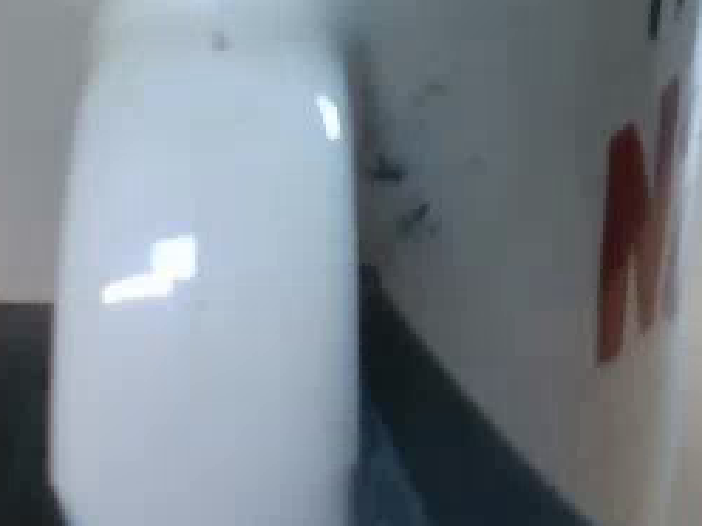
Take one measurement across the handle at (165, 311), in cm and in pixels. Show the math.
Physical size ≈ 1.6 cm
Endpoints: (58, 311), (355, 311)
Size in pixels = 355 - 58 = 297 px
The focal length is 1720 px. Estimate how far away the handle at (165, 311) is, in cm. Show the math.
Depth = focal length × physical size / size in pixels = 1720 × 1.6 / 297 = 9.3 cm
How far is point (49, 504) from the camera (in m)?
0.088
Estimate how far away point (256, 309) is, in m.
0.093
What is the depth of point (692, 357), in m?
0.330
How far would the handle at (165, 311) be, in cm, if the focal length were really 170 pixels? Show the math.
Depth = focal length × physical size / size in pixels = 170 × 1.6 / 297 = 0.9 cm
